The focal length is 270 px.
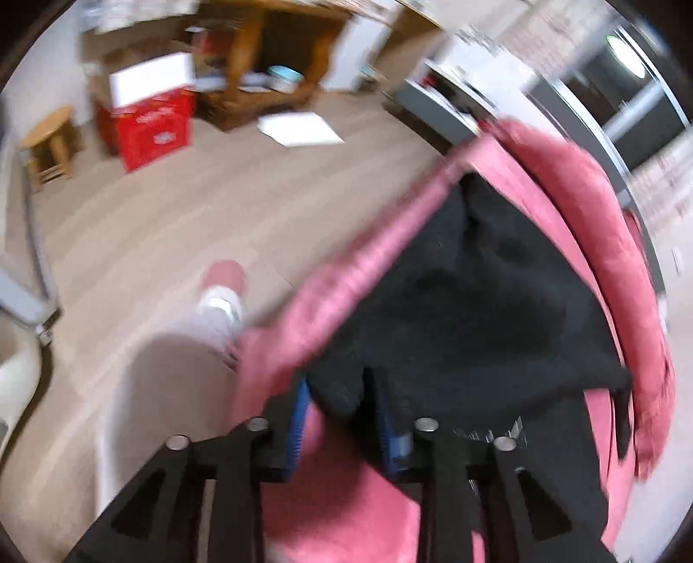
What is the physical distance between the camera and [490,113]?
109.9 cm

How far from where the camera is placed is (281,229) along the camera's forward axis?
740 mm

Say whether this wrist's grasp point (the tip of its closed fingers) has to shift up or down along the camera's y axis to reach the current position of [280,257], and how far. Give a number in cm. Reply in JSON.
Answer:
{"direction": "up", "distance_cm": 15.6}

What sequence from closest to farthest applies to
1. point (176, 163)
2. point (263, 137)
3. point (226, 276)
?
point (226, 276) < point (176, 163) < point (263, 137)

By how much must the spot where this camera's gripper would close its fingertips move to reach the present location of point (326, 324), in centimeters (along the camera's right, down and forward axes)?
(-0.8, -2.1, 3.5)

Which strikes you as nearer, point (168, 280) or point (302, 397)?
point (302, 397)

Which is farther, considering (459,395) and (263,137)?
(263,137)

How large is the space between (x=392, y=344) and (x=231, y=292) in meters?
0.457

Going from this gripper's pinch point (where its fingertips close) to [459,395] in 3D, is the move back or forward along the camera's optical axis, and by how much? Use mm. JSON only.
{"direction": "forward", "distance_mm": 25}

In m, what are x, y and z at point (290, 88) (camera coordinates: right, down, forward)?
(-0.202, -0.873, 0.814)

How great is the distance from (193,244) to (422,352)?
0.669 metres

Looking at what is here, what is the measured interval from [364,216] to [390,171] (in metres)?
0.359

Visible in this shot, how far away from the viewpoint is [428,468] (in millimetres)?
60

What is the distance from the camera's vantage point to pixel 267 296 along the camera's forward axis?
65.3cm

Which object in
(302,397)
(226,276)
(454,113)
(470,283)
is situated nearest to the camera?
(302,397)

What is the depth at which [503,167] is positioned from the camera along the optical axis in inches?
17.18

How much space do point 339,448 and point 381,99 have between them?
2.002 metres

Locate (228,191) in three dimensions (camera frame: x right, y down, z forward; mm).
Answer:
(-346, -343, 721)

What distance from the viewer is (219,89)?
625 millimetres

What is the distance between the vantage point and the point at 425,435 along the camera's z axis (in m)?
0.068

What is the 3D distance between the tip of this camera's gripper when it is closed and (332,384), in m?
0.014

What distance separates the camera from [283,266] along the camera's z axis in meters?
0.700

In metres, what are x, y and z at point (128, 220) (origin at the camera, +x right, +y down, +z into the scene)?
(-0.615, -0.236, 0.563)

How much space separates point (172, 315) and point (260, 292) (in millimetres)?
232

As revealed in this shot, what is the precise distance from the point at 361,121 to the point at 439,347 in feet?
4.651

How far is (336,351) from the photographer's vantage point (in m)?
0.131
